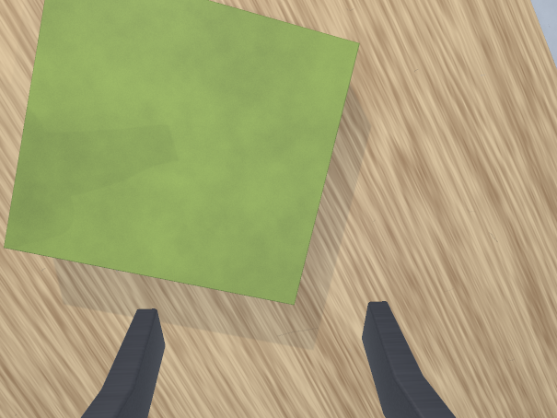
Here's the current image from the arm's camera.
Operator: What's the straight distance from the point at <458, 255> over to the box @ <177, 138> (millimeters)? Format: JSON
Robot: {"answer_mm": 294}
Operator: What's the camera's distance to the point at <20, 203> (millimeters)? Format: JSON
Robot: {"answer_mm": 281}
Operator: The box @ <177, 138> is how far from the camera (millimeters)? Format: JSON
Robot: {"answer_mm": 284}
Operator: How far off is the point at <275, 338> from whoever took this picture (millimeters)? Format: JSON
Robot: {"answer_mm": 378}
Operator: I'm wondering how far the point at <215, 317> is from the point at <57, 207>. Use millimeters. Format: JSON
Robot: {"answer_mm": 172}
